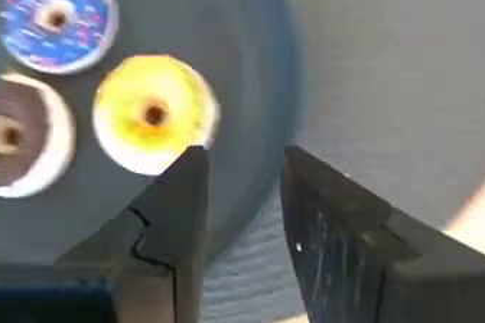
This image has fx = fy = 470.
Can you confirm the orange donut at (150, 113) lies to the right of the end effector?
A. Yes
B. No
B
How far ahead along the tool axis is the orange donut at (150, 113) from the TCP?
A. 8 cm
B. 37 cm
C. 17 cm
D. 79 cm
A
